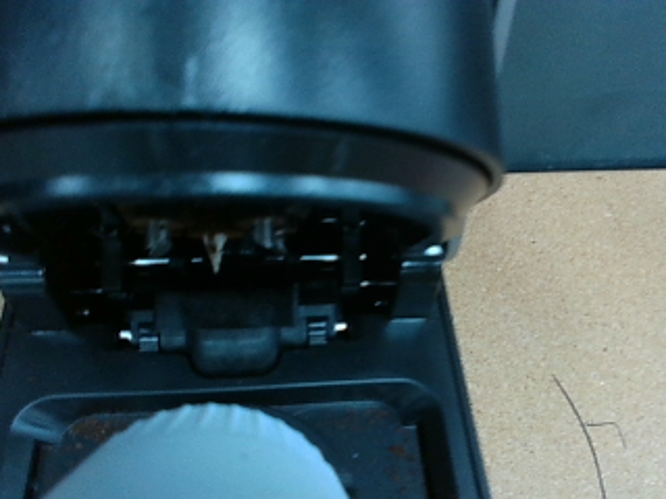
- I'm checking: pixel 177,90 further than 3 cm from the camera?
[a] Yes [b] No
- [a] Yes
